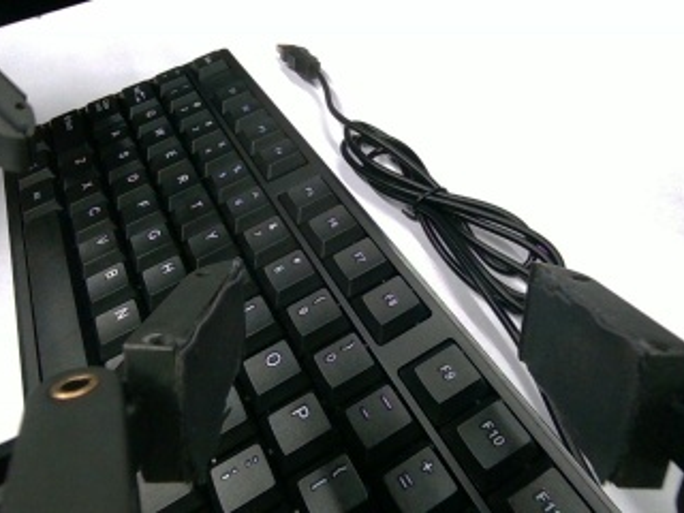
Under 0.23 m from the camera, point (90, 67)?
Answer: No
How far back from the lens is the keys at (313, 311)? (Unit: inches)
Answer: 6 in or so.
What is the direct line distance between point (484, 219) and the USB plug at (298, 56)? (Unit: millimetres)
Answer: Close to 153 mm.
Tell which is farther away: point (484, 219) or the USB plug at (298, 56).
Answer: That's the USB plug at (298, 56).
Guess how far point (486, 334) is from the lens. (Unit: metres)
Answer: I'd estimate 0.16 m.
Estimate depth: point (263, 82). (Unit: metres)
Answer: I'd say 0.27 m.
